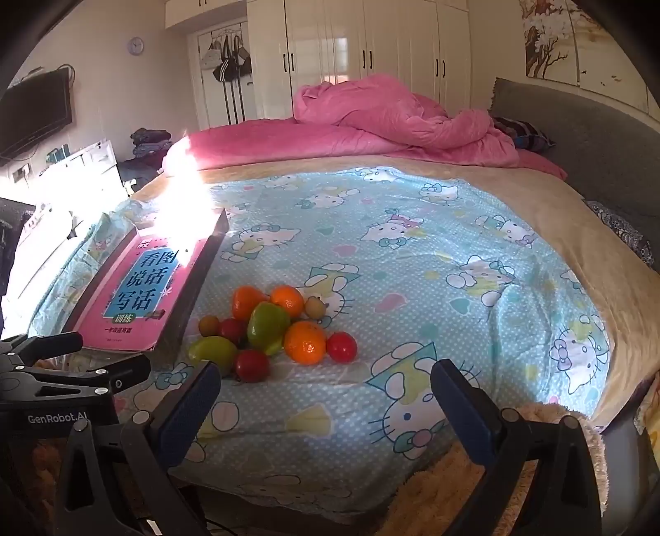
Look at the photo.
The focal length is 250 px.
**Question:** Please determine how far apart the surface at column 509, row 182 and the surface at column 433, row 212 are. Answer in metres.
**Answer:** 0.49 m

**Question:** Please determine how far apart the surface at column 379, row 111 and the surface at column 343, row 415 are. Answer in metres.
**Answer:** 0.81 m

**Question:** Please determine how far apart the surface at column 334, row 478 and the surface at column 376, row 219 are. Answer in metres.
**Answer:** 0.38 m

**Question:** delta depth the surface at column 509, row 182 vs the surface at column 343, row 415, in metres?
**Answer:** It's 0.43 m farther away.

**Question:** Say the depth of the surface at column 433, row 212. Answer in metres.
**Answer:** I'd estimate 0.43 m.

**Question:** Depth of the surface at column 379, row 111 from the viewer, in metres?
**Answer:** Its depth is about 0.64 m.

